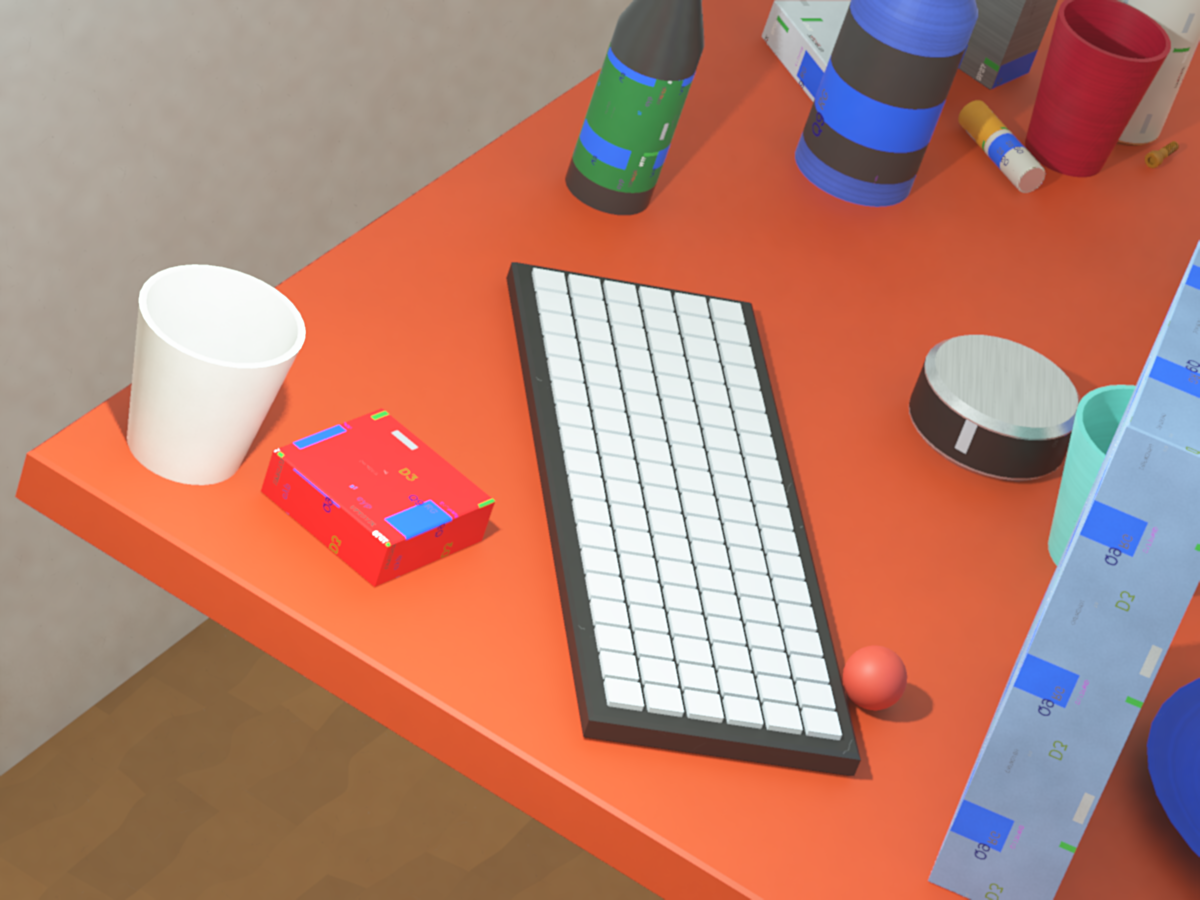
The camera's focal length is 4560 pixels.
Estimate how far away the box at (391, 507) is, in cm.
213.0
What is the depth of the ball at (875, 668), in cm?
209.9
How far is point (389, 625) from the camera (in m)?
2.080
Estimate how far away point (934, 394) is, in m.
2.310
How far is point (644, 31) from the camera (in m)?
2.358
